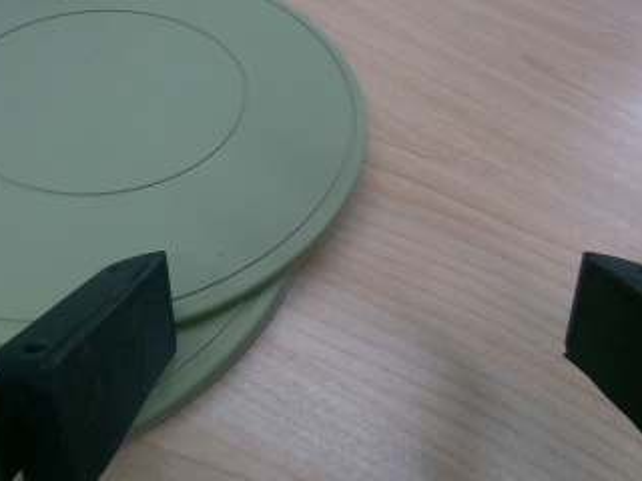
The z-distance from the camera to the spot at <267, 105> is 13.1 centimeters.
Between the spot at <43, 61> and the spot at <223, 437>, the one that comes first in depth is the spot at <223, 437>.
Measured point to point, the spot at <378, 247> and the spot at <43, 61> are 11.2 centimeters apart.
